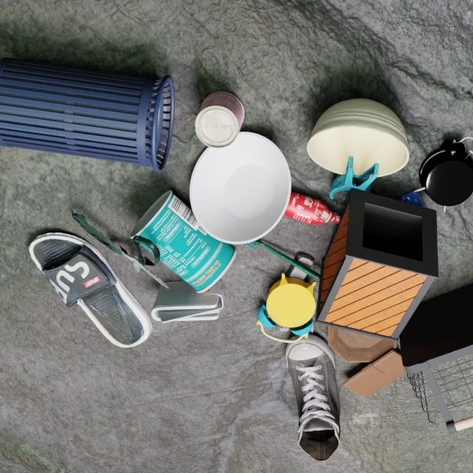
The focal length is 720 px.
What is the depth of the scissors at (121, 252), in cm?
116.5
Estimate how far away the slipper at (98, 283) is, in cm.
125.7
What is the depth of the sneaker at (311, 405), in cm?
132.3
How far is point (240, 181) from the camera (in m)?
1.11
